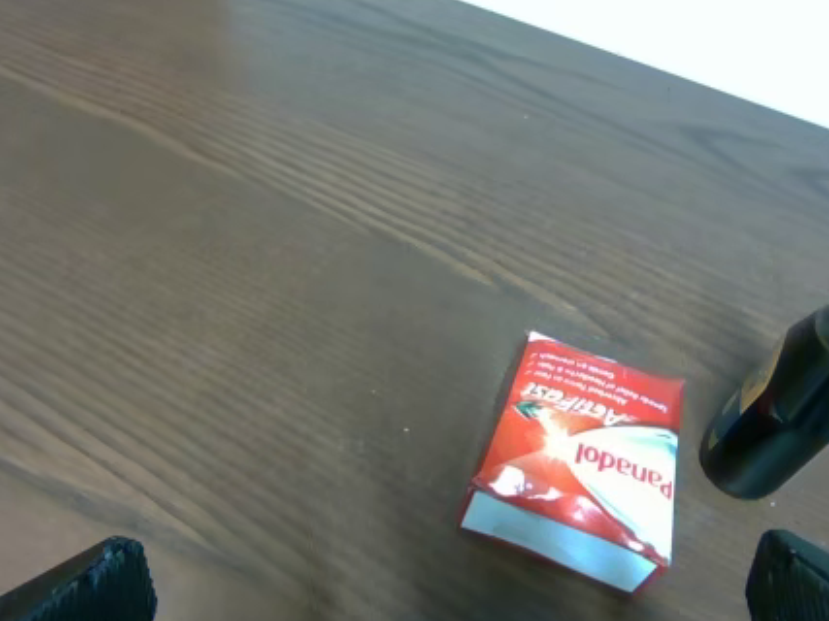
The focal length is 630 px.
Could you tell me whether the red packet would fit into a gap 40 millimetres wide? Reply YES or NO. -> NO.
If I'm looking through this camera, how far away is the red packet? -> The red packet sits about 221 millimetres away.
